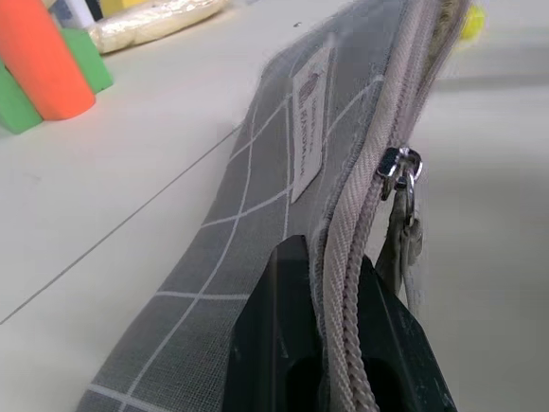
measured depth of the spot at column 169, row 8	17.5 inches
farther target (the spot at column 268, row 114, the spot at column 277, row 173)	the spot at column 268, row 114
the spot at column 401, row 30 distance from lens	3.5 inches
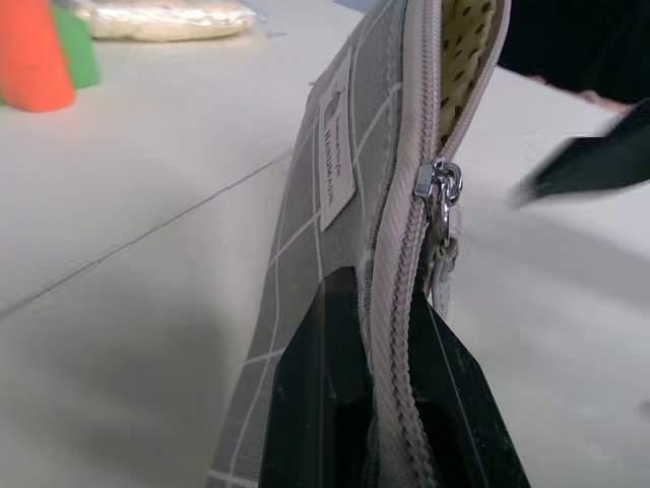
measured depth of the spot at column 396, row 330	2.5 inches
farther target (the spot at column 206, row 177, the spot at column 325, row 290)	the spot at column 206, row 177
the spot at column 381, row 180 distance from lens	3.3 inches
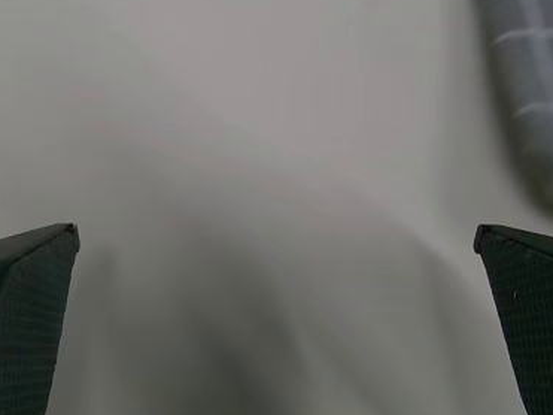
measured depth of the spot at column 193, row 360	4.6 inches
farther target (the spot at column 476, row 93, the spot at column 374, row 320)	the spot at column 476, row 93
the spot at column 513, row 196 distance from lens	5.8 inches
